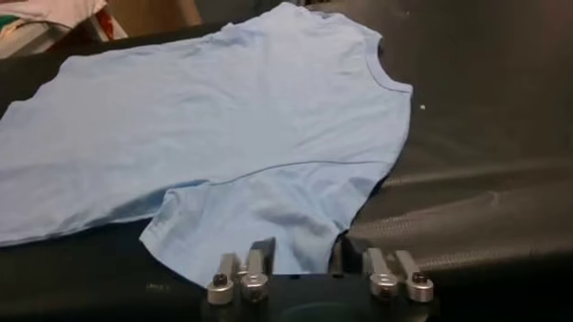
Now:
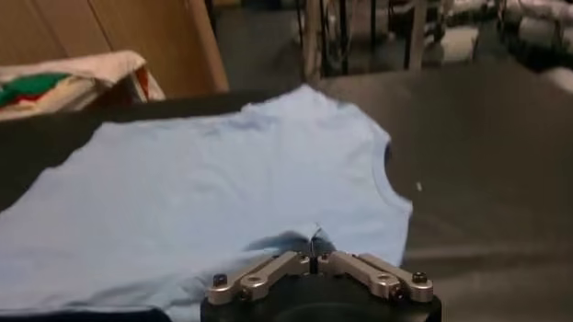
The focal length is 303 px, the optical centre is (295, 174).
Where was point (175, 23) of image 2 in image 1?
out of view
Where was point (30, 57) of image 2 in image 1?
out of view
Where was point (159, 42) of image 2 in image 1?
out of view
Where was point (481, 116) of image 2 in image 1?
out of view
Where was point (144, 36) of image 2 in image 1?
out of view
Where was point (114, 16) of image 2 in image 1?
out of view
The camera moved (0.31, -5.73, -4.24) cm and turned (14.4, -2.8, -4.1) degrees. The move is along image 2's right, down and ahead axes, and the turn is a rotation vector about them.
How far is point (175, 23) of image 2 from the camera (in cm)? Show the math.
In image 1: out of view, so can't triangulate
Estimated depth ≈ 179.8 cm
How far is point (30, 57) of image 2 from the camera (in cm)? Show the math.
In image 1: out of view, so can't triangulate
Estimated depth ≈ 189.2 cm
